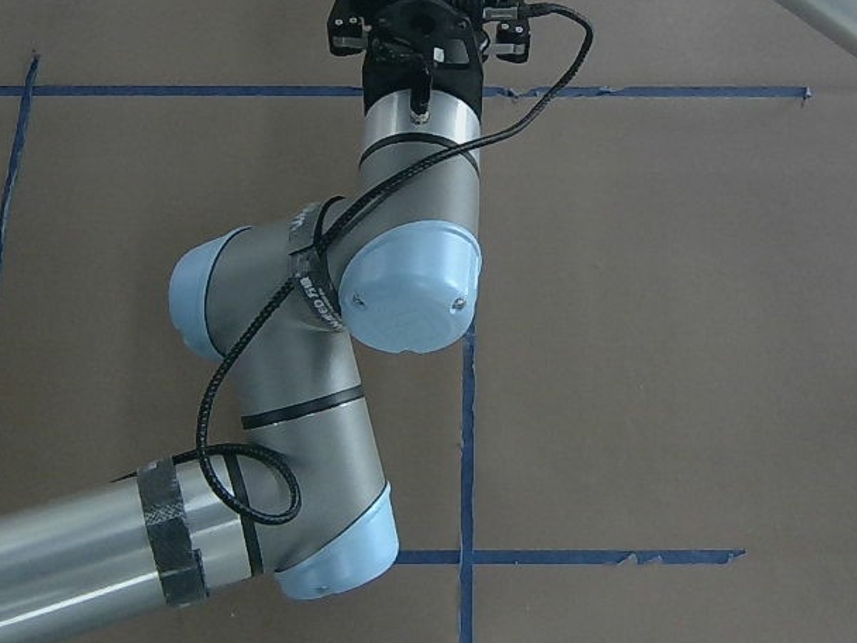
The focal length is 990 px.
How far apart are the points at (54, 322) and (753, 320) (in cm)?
58.3
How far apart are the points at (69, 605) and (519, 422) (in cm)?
36.9
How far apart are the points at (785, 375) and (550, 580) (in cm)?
25.2
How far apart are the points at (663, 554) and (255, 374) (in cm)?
36.8
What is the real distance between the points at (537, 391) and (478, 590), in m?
0.158
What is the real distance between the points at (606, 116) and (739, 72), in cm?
13.0
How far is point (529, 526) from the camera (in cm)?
76.4
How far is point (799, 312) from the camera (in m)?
0.828
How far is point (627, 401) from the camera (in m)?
0.800
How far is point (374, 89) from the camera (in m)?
0.618
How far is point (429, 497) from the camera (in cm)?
76.9
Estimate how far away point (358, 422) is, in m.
0.590
